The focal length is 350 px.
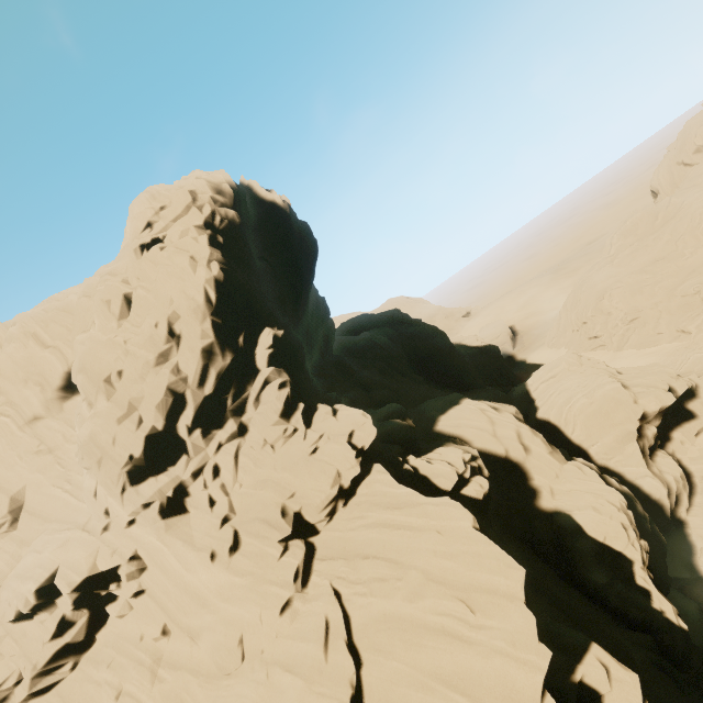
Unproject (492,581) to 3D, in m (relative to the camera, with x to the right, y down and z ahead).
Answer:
(4.93, 8.04, 12.28)

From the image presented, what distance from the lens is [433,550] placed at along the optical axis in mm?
13625

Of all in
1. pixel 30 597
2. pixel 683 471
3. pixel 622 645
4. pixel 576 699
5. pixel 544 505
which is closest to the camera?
pixel 576 699

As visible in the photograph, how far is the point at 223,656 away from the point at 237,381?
11.4 metres

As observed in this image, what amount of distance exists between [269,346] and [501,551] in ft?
45.1

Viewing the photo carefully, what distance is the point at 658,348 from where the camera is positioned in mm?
47938

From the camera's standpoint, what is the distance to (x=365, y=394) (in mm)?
31688

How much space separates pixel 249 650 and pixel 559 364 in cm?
3597

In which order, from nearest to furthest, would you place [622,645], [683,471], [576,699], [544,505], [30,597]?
[576,699] < [622,645] < [30,597] < [544,505] < [683,471]

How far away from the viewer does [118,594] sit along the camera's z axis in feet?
54.2

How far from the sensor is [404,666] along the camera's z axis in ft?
38.5

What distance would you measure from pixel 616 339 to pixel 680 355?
27.9 ft

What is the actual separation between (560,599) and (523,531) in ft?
21.1

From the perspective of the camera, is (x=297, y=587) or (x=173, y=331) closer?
(x=297, y=587)

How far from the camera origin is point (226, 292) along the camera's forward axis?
58.5 feet

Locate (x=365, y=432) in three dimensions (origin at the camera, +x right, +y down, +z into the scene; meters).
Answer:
(0.71, 4.20, 18.28)

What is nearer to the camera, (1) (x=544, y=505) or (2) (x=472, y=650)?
(2) (x=472, y=650)

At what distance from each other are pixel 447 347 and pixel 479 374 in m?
15.6

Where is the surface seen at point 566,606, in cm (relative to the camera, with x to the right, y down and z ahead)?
(869, 1033, 1422)

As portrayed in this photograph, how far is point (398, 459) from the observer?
63.2ft

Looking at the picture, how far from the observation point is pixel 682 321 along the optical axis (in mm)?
45844

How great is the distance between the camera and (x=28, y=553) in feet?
57.8

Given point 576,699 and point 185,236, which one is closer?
point 576,699
